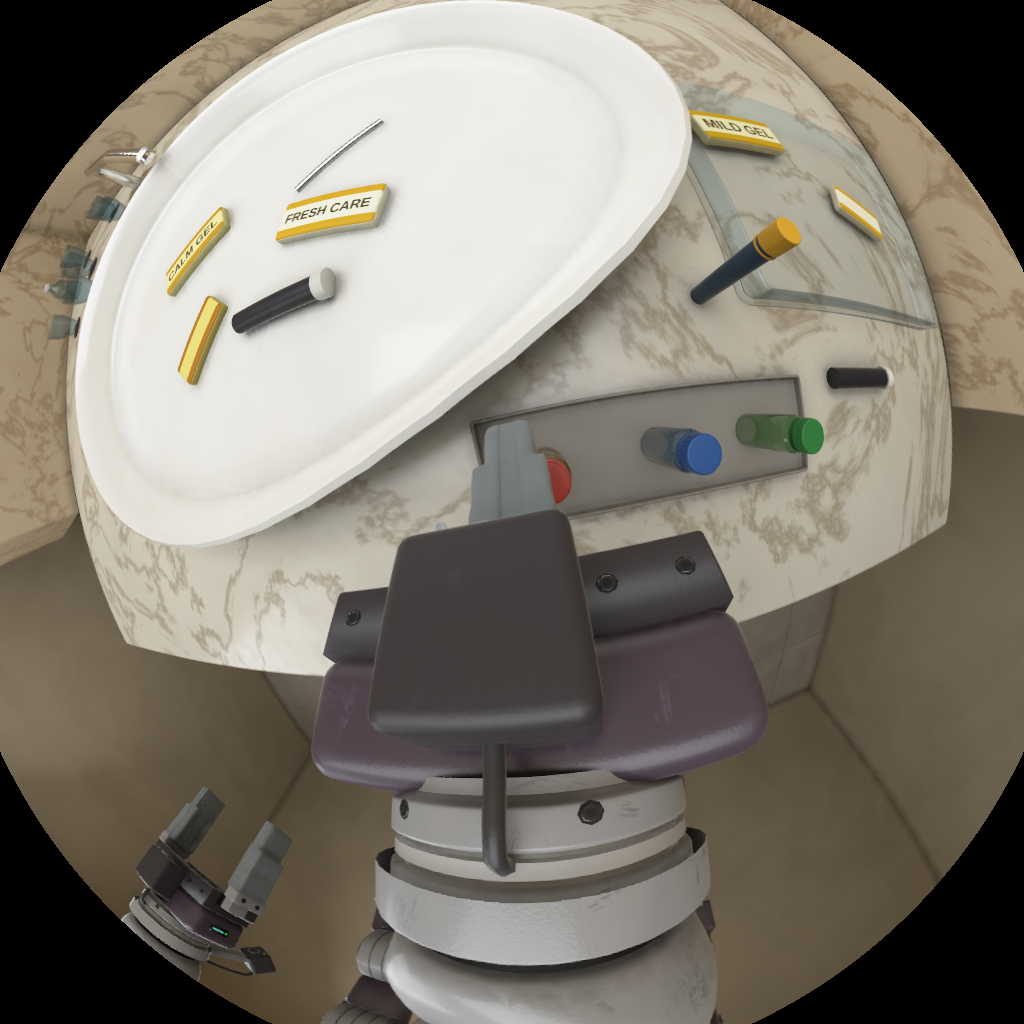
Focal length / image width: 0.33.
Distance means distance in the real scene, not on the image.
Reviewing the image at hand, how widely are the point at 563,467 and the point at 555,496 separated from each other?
0.016 m

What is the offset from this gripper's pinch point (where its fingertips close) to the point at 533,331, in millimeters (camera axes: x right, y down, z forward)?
(10, -64, 4)

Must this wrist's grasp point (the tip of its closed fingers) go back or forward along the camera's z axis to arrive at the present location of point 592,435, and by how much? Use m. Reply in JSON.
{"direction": "forward", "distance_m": 0.097}

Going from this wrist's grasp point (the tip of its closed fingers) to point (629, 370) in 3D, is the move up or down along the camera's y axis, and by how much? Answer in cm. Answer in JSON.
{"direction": "up", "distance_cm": 8.1}

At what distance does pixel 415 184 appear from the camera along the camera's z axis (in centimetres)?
19.6

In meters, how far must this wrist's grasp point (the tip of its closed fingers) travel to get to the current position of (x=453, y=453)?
0.124

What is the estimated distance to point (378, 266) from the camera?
0.725ft

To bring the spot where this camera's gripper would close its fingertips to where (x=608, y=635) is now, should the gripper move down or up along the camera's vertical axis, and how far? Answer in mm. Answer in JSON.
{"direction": "down", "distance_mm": 54}

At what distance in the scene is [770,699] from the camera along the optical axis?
4.507 feet

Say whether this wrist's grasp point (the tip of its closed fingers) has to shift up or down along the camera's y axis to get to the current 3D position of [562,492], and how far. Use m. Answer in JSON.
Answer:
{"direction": "down", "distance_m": 0.019}

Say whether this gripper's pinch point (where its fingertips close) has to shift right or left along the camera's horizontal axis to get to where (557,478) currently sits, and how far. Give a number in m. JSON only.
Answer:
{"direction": "right", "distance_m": 0.023}

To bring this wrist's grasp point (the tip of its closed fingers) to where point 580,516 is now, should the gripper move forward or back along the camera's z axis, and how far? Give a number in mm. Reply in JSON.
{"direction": "forward", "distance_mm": 106}

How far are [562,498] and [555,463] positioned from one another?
19mm

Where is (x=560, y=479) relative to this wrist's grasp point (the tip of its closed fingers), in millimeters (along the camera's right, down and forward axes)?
(25, 13, 21)

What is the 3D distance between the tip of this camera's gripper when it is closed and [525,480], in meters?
0.047

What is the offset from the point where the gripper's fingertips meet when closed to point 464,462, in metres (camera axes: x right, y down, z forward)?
(-0.039, -0.010, 0.114)

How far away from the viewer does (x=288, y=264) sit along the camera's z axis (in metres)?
0.220

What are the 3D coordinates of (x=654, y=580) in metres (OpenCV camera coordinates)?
(0.029, 0.014, 0.065)

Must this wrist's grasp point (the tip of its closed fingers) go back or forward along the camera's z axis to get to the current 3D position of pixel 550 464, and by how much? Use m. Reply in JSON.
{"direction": "forward", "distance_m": 0.020}
